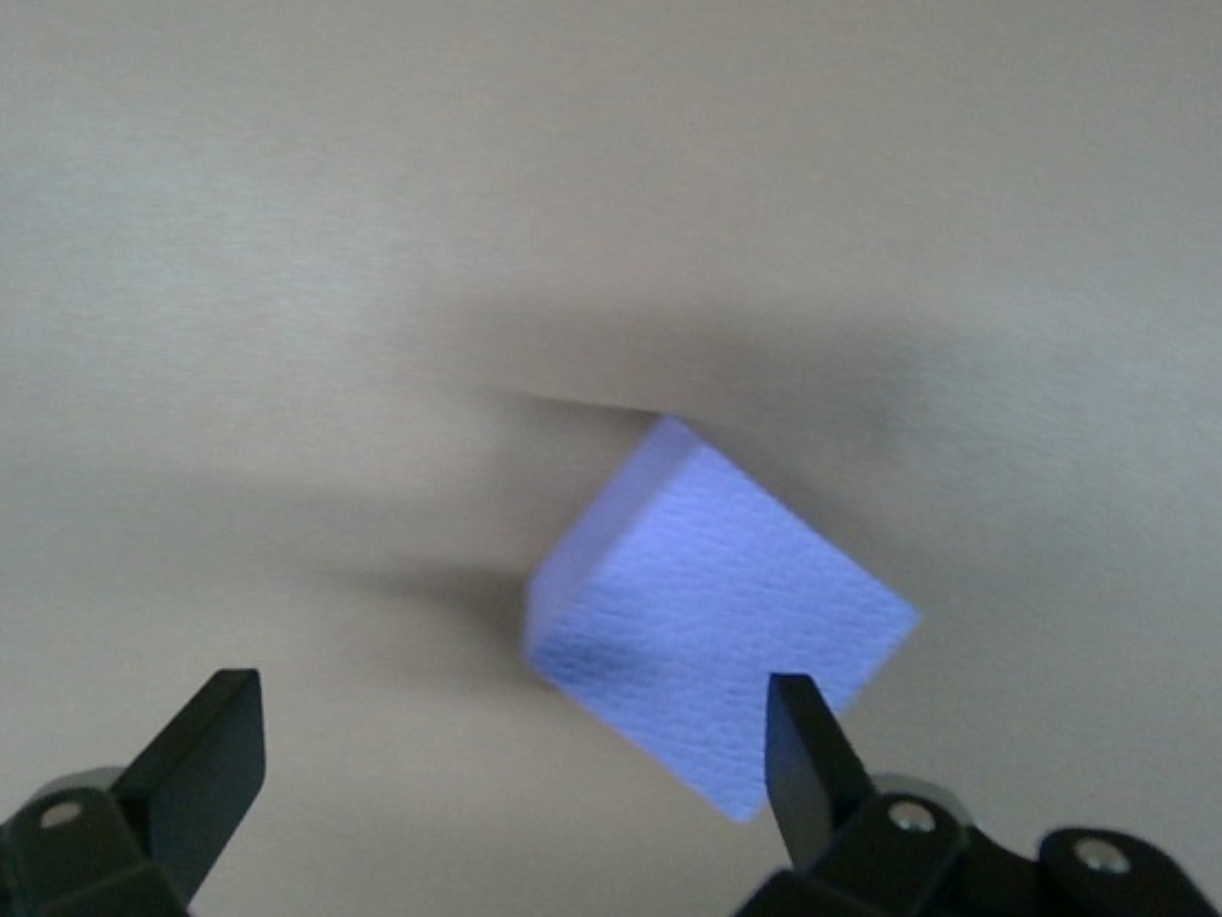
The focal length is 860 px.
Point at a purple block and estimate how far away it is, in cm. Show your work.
Position in the image: (684, 588)
Opposite edges: (619, 731), (792, 515)
Size in pixels = √((792 − 619)² + (731 − 515)²) = 277 px
True size ≈ 5.8 cm
Distance = focal length × true size / size in pixels = 860 × 5.8 / 277 = 18.0 cm
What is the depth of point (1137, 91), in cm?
23.0
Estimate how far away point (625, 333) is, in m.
0.231
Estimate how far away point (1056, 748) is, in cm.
24.6
